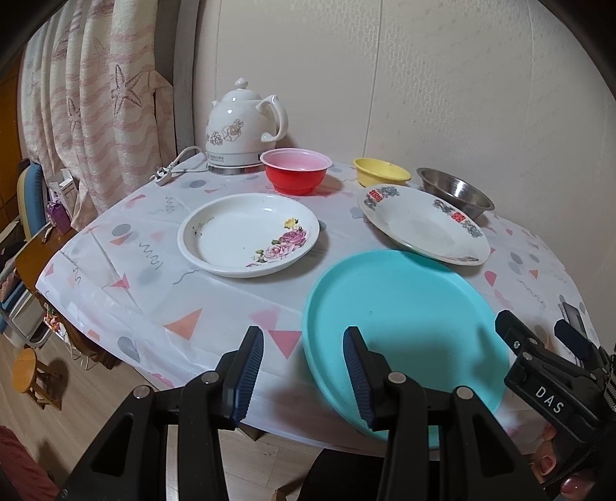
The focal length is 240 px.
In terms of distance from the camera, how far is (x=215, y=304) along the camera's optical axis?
0.194 metres

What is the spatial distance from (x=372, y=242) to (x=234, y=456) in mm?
826

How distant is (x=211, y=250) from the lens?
0.246 m

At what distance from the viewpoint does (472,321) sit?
0.189m

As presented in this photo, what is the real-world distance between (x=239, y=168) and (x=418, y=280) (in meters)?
0.372

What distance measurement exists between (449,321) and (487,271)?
0.494 feet

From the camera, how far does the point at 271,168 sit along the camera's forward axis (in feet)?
1.049

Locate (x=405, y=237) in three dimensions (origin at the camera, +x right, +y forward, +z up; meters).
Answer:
(0.138, 0.291, 0.040)

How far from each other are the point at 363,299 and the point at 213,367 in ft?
0.460

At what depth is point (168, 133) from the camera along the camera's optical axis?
19.59 inches

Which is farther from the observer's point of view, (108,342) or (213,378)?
(108,342)

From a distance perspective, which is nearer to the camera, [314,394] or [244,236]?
[314,394]

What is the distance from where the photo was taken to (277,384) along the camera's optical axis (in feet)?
0.496

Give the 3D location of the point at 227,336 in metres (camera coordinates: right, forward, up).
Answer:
(-0.059, 0.174, -0.054)

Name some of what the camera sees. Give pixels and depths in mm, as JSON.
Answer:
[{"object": "table", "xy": [215, 293], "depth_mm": 204}]

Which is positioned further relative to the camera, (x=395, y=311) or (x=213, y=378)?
(x=395, y=311)

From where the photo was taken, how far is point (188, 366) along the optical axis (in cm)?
15.4

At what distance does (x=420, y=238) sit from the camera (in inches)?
11.55
